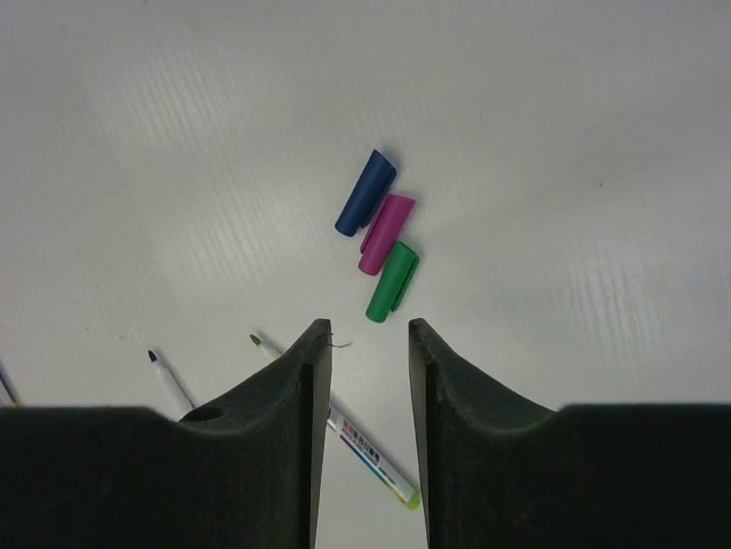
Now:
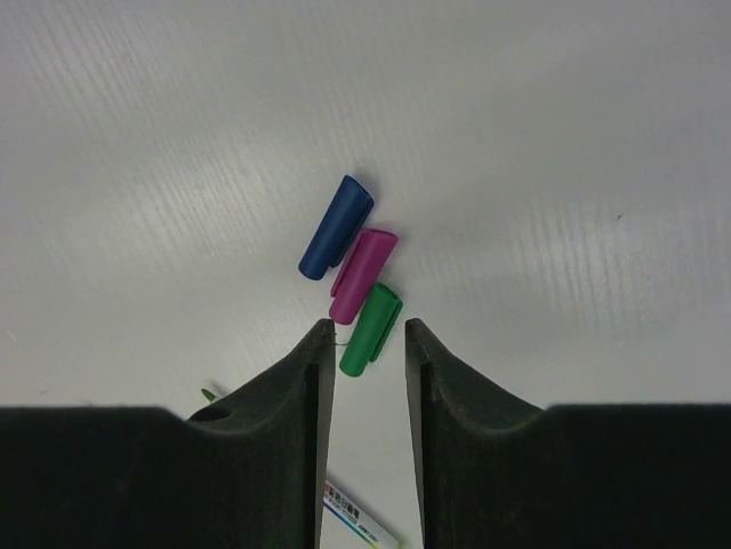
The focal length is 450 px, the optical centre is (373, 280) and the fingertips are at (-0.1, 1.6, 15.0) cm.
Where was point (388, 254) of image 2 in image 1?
[406, 217]
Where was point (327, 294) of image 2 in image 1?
[357, 250]
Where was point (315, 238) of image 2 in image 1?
[348, 203]
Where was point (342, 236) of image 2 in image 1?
[370, 200]
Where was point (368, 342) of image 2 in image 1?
[389, 293]
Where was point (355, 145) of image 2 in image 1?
[382, 125]
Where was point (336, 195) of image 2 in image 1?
[366, 167]
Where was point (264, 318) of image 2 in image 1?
[304, 273]
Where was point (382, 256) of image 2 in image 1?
[401, 219]
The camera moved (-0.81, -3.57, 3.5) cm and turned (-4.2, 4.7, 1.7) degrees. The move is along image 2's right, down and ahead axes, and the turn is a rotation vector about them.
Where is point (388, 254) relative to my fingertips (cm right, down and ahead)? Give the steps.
Same point in image 1: (406, 217)
Lens distortion: small
Corrected for the turn = (406, 217) rotated by (4.2, -4.7, -1.7) degrees = (367, 183)
Parallax in y = 183 - 254 = -71 px
Pixels from centre = 183 - 280 = -97 px
Depth = (focal length × move down - pixels from centre × move ahead) / parallax = (450 × (-3.57) - (-97) × 3.5) / (-71) = (-1606.5 - (-339.5)) / (-71) = -1267 / (-71) = 17.8 cm
Right of the camera = (x - centre x) × depth / focal length = (388 - 373) × 17.8 / 450 = 0.6 cm
Down from the camera = (y - centre y) × depth / focal length = (254 - 280) × 17.8 / 450 = -1.0 cm
Offset = (right, down, depth) - fingertips = (0.6, -1.0, 17.8) - (-0.1, 1.6, 15.0) = (0.7, -2.6, 2.8) cm
Between the fingers? no
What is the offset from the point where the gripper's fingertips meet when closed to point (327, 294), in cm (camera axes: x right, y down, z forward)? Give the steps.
Same point in image 1: (357, 250)
Lens distortion: small
Corrected for the turn = (357, 250) rotated by (4.2, -4.7, -1.7) degrees = (318, 217)
Parallax in y = 217 - 294 = -77 px
Pixels from centre = 217 - 280 = -63 px
Depth = (focal length × move down - pixels from centre × move ahead) / parallax = (450 × (-3.57) - (-63) × 3.5) / (-77) = (-1606.5 - (-220.5)) / (-77) = -1386 / (-77) = 18.0 cm
Right of the camera = (x - centre x) × depth / focal length = (327 - 373) × 18.0 / 450 = -1.8 cm
Down from the camera = (y - centre y) × depth / focal length = (294 - 280) × 18.0 / 450 = 0.6 cm
Offset = (right, down, depth) - fingertips = (-1.8, 0.6, 18.0) - (-0.1, 1.6, 15.0) = (-1.7, -1.0, 3.0) cm
Between the fingers? no
